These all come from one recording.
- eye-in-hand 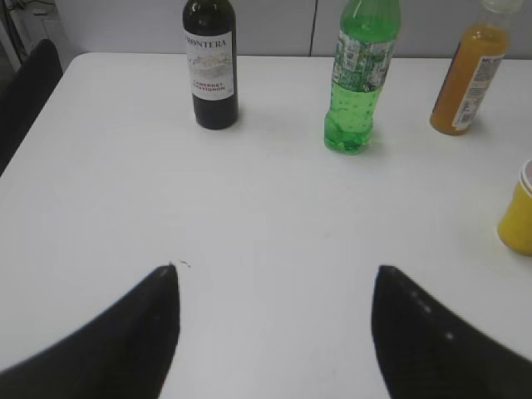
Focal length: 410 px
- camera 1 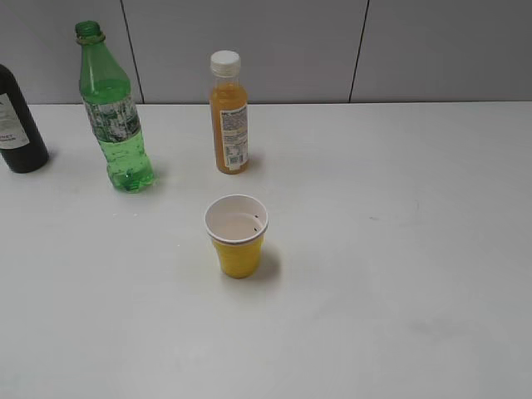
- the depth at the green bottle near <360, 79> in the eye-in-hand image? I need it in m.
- 0.440 meters.
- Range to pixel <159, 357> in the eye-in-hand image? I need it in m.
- 0.102 meters.
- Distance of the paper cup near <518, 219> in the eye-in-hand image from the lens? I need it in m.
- 0.400 meters.
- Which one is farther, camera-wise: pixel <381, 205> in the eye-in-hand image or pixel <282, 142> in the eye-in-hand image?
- Pixel <282, 142> in the eye-in-hand image.
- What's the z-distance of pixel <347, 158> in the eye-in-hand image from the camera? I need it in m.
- 0.517 meters.
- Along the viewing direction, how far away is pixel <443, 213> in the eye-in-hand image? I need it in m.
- 0.456 meters.
